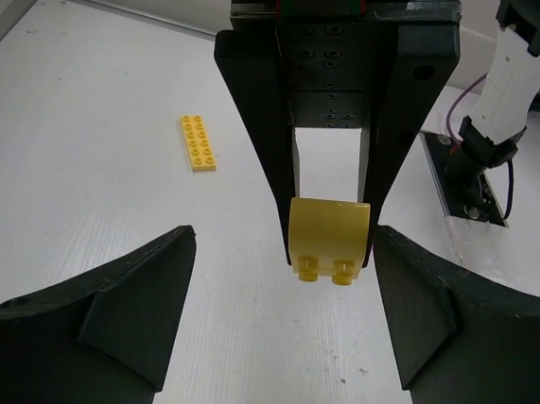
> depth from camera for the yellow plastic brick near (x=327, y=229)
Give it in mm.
150
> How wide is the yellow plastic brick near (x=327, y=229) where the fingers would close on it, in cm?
3.2
